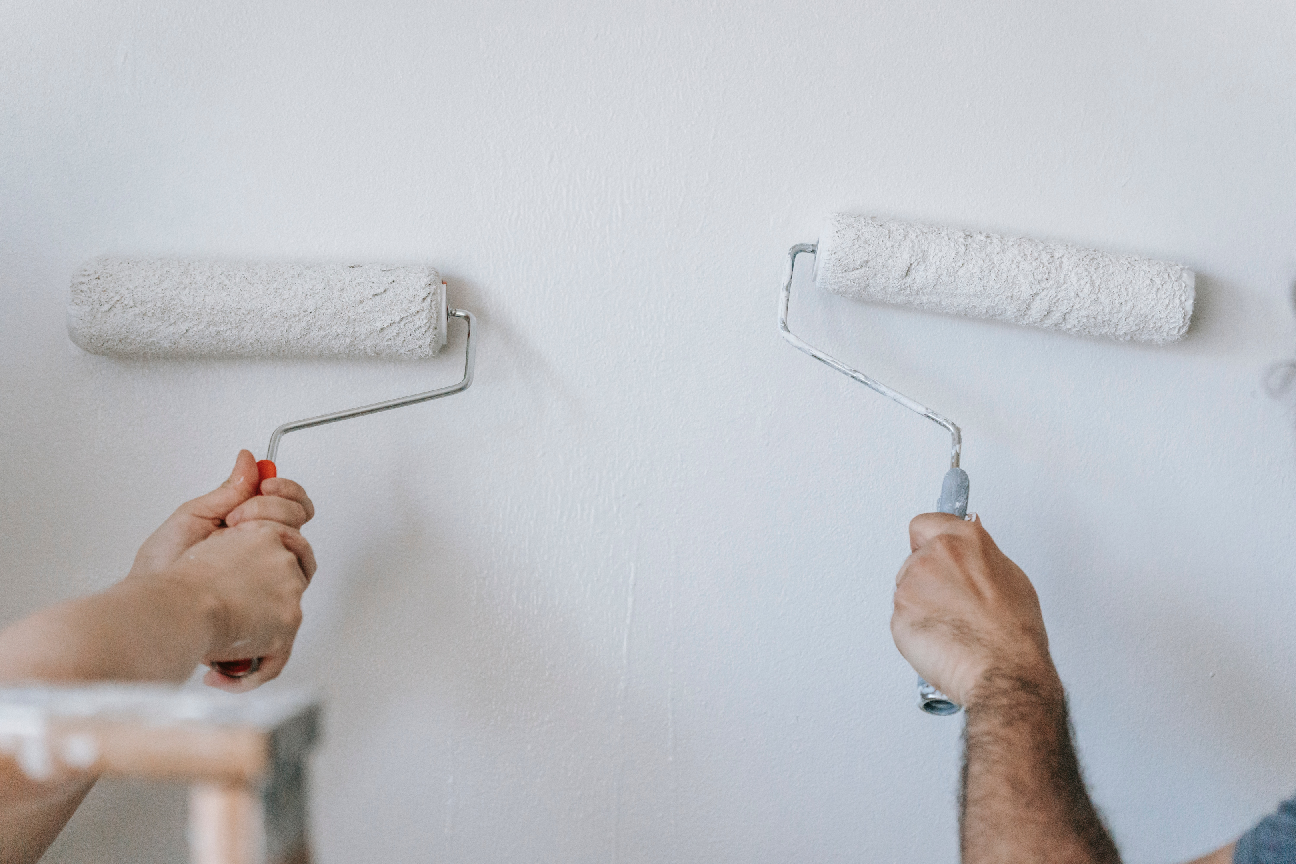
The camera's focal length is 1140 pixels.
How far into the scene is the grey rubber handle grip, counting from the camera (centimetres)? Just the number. 69.0
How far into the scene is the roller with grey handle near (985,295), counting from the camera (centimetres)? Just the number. 70.5
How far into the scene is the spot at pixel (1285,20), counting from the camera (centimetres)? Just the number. 75.1
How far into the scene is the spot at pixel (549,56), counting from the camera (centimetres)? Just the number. 71.2
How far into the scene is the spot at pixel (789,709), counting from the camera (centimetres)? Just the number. 75.5
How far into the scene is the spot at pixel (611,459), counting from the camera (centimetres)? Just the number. 73.6
